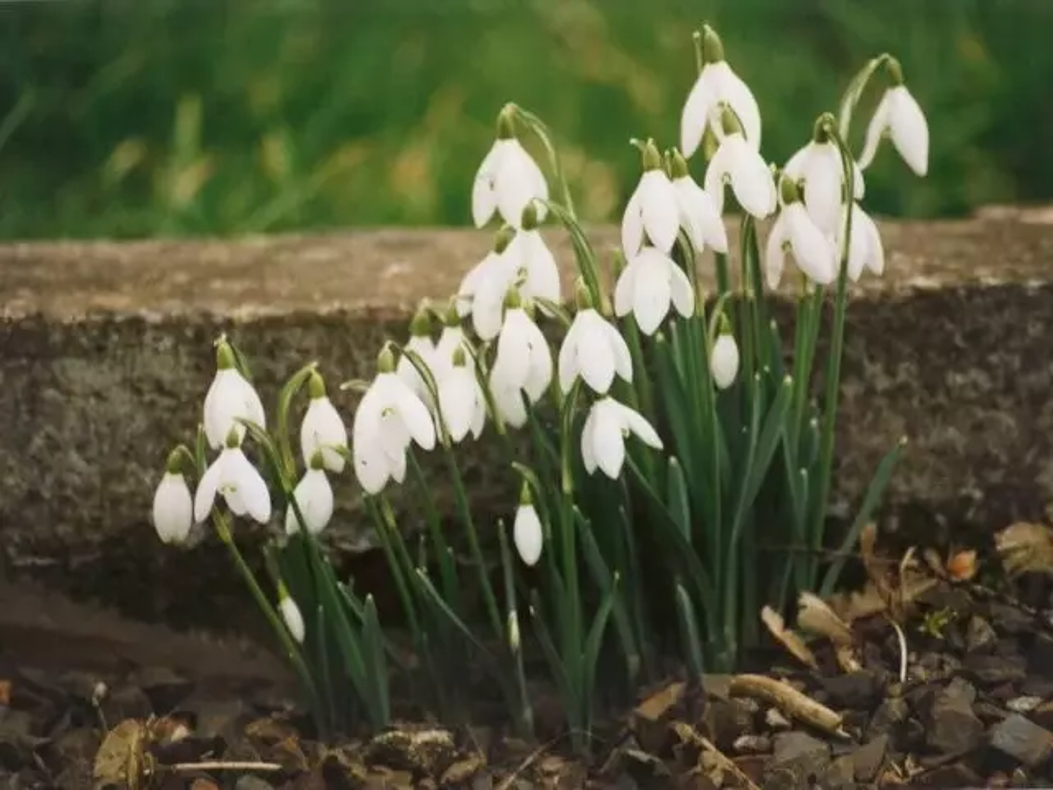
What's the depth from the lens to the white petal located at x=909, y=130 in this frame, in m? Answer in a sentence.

Along the camera's viewing axis, the white petal located at x=909, y=130 is 0.543 m out.

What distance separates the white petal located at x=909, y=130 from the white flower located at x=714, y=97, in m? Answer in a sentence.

The vector from the white petal located at x=909, y=130 to the white flower located at x=714, y=97 has a length of 0.053 m.

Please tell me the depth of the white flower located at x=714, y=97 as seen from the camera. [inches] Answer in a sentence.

The estimated depth of the white flower located at x=714, y=97 from the camera is 21.1 in.

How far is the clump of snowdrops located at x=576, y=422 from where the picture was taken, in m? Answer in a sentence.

The clump of snowdrops located at x=576, y=422 appears at a camera distance of 0.558 m.

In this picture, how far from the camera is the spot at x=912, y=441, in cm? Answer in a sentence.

The spot at x=912, y=441 has a depth from the camera of 58.9 cm.

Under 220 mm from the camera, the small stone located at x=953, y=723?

no

